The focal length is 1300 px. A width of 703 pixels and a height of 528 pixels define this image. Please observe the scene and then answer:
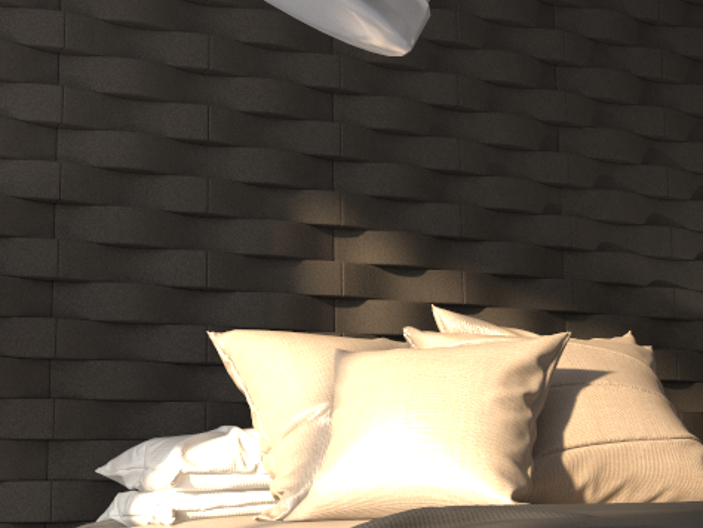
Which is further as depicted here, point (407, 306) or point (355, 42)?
point (407, 306)

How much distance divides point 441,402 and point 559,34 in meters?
1.96

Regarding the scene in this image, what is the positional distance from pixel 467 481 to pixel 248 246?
4.25 feet

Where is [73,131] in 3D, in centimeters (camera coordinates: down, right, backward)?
(-34, -72, -337)

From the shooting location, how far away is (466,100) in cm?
392

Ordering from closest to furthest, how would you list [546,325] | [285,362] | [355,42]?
[355,42] < [285,362] < [546,325]

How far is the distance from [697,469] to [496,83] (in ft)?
5.40

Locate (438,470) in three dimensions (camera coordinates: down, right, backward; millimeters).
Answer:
(385, 161, -2429)

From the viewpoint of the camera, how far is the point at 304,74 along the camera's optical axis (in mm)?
3691

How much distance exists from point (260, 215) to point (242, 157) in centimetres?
17

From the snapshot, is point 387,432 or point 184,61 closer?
point 387,432

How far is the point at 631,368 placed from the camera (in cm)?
288

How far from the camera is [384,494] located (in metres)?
2.47

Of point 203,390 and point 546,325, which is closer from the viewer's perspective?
point 203,390

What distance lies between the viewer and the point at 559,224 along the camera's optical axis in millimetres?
4017

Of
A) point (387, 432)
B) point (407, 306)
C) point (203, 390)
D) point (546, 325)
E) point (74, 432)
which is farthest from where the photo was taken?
point (546, 325)

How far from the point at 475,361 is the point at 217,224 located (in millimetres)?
1144

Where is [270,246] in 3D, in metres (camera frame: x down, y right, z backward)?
(-0.05, -0.22, -3.54)

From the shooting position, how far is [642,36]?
4337mm

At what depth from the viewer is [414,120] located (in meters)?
3.82

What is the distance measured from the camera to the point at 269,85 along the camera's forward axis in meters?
3.61

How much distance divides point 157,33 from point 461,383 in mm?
1484

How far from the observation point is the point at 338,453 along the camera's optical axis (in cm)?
253
